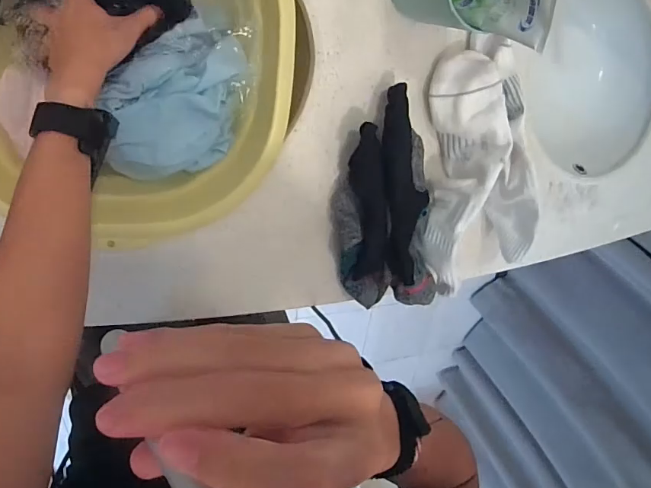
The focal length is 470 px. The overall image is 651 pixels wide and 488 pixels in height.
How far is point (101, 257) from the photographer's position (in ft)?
1.423

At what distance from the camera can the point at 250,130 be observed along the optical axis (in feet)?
1.528

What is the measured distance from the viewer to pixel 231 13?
1.369ft

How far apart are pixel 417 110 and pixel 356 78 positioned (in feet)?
0.277

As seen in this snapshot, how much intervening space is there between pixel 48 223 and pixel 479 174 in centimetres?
41.9

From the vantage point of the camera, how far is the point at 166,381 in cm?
13.9

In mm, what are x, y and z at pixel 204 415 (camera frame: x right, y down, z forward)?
(-34, 54, 136)

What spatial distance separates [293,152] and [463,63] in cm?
20.9

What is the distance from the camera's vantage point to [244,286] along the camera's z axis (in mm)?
519

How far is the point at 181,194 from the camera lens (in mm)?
462

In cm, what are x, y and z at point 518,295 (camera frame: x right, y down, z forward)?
(70.9, 19.5, 158.7)

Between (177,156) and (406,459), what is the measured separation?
0.342 m

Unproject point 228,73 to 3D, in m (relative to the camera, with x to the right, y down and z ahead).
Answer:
(-0.091, -0.169, 0.433)

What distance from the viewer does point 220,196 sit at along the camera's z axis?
1.493ft

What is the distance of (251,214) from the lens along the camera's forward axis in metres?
0.476

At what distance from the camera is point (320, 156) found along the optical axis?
47.7cm

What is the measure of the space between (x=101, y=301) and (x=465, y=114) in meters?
0.437
